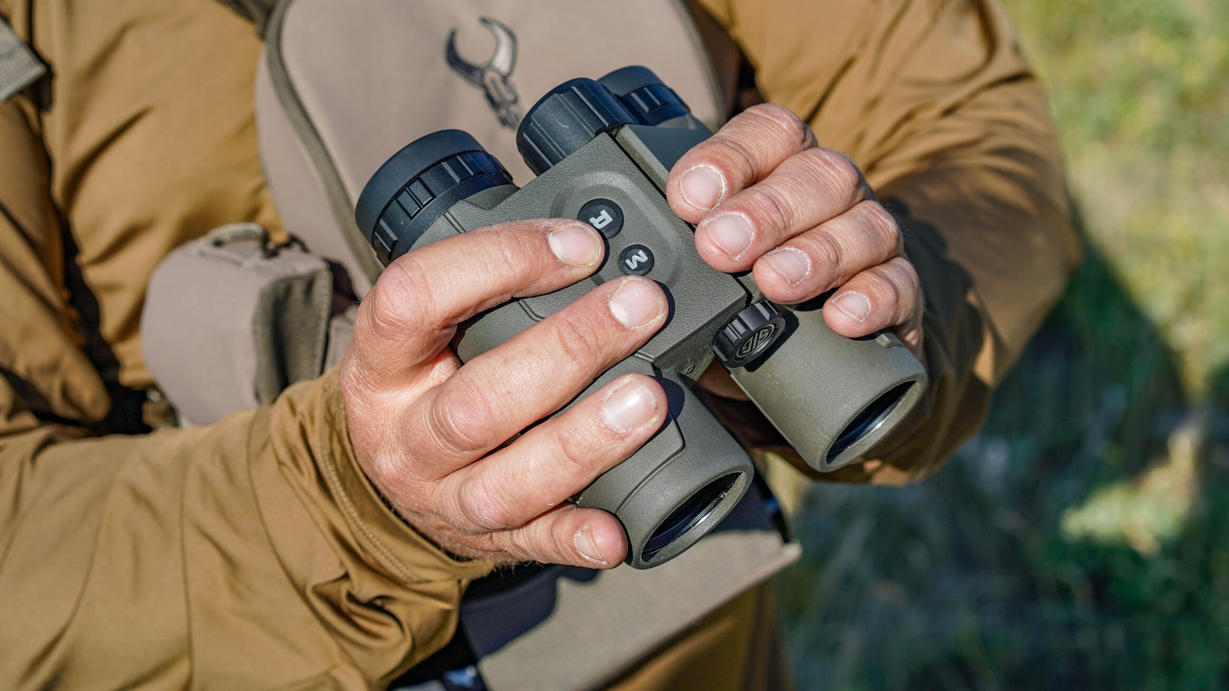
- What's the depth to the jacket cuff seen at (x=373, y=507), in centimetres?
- 41.5 cm.
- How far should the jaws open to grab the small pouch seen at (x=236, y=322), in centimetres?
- 7.1 cm.
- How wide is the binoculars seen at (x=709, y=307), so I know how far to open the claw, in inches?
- 4.7 in.
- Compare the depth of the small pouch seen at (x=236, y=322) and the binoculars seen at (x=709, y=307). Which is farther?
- The small pouch.
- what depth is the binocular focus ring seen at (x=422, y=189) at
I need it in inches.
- 15.1 in.
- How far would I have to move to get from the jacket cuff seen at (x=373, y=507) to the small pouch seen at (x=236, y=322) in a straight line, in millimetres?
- 87 mm.
